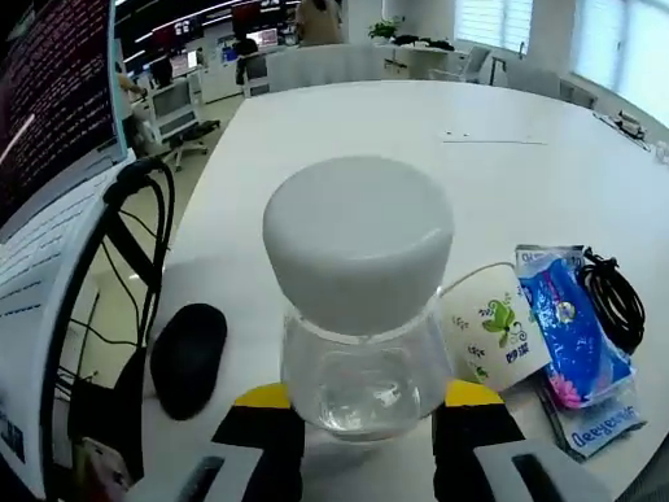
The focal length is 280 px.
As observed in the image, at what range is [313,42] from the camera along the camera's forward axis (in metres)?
2.088

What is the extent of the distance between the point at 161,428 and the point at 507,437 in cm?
24.7

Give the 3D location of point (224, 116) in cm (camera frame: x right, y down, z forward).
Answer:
(-158.1, -187.7, 329.3)

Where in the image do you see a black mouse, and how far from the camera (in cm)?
(188, 358), 18.5 cm

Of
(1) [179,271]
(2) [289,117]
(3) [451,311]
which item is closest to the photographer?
(3) [451,311]

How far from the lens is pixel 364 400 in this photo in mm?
73

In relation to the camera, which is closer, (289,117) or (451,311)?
(451,311)

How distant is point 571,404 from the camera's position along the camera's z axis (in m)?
0.114

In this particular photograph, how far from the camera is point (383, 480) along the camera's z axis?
0.426ft

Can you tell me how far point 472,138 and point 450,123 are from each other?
0.268 ft

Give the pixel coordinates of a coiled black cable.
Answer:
(613, 298)

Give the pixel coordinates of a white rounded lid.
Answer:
[361,310]

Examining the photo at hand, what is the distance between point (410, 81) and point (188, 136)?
260.3 cm

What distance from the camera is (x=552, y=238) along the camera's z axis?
0.843 ft

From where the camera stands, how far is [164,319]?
0.782 feet

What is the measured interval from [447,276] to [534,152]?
0.417 metres

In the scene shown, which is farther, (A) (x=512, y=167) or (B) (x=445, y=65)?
(B) (x=445, y=65)

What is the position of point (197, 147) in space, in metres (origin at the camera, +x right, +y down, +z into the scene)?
(-1.446, -1.073, 2.452)

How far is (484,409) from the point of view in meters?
0.070

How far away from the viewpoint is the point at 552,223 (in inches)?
10.82

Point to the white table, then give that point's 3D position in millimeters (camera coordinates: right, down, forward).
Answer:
(490, 173), at (238, -124, 362)
